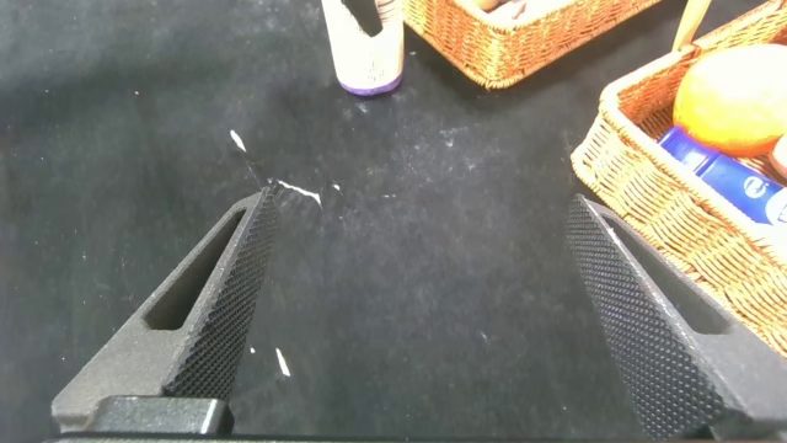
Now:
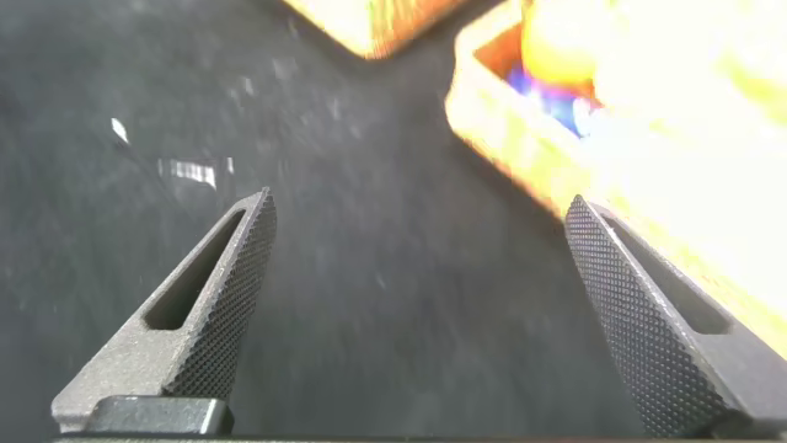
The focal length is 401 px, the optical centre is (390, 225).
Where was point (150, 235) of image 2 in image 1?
hidden
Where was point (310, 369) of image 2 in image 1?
[399, 421]
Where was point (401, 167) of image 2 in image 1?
[517, 209]
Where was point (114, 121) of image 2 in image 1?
[232, 131]
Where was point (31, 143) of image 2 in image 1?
[161, 144]
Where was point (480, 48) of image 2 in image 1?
[626, 88]
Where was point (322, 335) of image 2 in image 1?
[415, 384]
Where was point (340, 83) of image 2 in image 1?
[456, 111]
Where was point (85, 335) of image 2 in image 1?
hidden
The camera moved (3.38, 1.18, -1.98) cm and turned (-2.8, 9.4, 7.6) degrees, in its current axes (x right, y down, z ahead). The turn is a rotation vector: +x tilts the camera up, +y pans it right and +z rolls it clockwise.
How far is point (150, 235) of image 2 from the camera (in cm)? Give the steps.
Match in image 1: hidden, so can't triangulate
Estimated depth: about 31.5 cm
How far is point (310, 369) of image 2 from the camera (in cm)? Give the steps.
Match in image 1: (399, 421)
Lens distortion: small
With the camera's turn undone = (399, 421) rotated by (2.8, -9.4, -7.6) degrees = (358, 400)
Shift in x = 358 - 310 = 48 px
Pixels from centre = 358 - 390 = -32 px
Depth = (focal length * move right - pixels from centre * move ahead) / shift = (401 * 3.38 - (-32) * (-1.98)) / 48 = (1355.38 - 63.36) / 48 = 1292.02 / 48 = 26.9 cm
